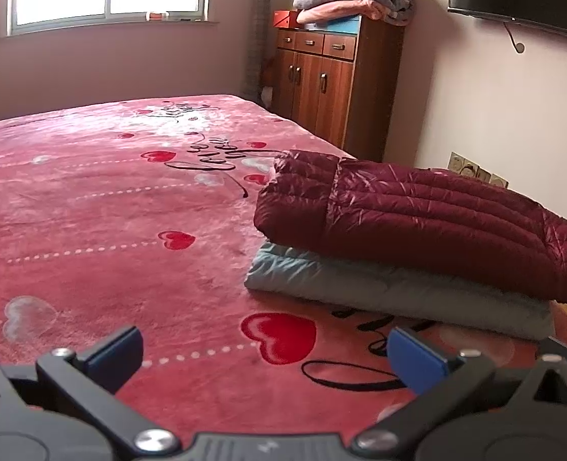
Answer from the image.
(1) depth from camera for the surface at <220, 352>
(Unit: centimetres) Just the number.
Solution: 36
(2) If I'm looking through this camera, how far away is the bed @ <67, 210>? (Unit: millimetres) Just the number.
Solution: 581
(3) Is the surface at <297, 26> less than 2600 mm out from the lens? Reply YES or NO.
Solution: YES.
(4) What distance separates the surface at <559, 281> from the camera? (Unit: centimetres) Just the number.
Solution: 38
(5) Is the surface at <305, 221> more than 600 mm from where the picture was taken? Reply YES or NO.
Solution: NO.
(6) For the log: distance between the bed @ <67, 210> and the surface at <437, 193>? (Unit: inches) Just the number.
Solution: 23
